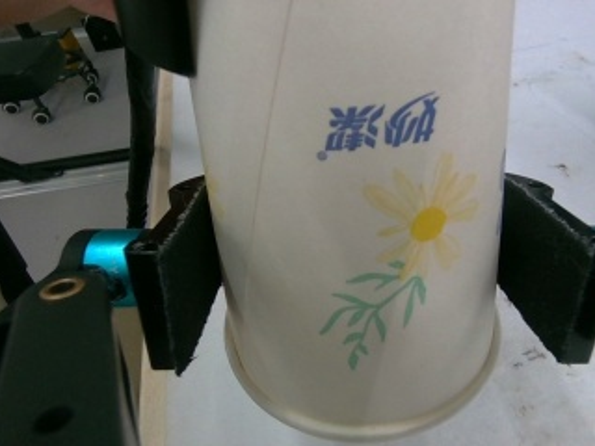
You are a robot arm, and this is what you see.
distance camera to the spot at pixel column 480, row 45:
0.063 m.
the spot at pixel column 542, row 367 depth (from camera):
0.169 m.
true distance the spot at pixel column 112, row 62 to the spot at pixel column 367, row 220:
2.456 m.
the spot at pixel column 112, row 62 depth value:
2.163 m.
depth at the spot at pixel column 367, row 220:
0.071 m.
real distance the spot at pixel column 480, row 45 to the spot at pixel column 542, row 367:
0.160 m.
